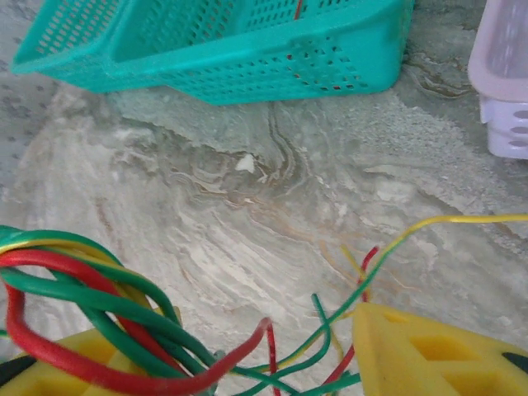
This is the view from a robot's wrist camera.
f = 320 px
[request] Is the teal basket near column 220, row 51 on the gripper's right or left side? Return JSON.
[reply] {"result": "left"}
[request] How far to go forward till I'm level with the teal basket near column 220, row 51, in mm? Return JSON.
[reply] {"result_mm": 145}
